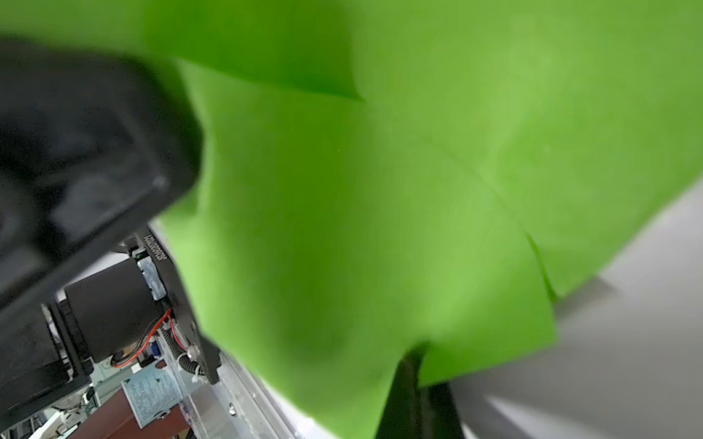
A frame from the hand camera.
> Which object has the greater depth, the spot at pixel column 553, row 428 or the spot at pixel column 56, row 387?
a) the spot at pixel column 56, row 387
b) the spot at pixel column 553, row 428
a
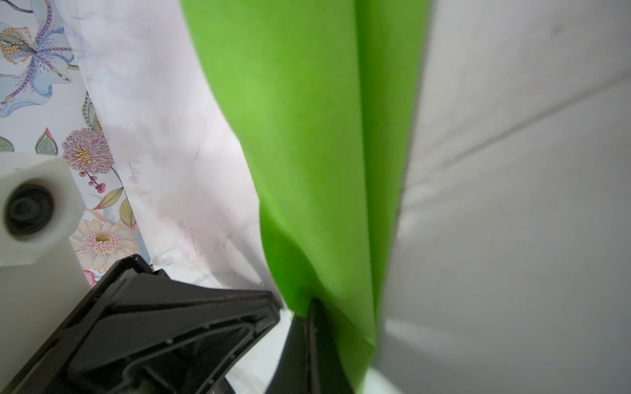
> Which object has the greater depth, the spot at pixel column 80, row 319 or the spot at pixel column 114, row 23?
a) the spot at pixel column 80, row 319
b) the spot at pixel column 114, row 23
b
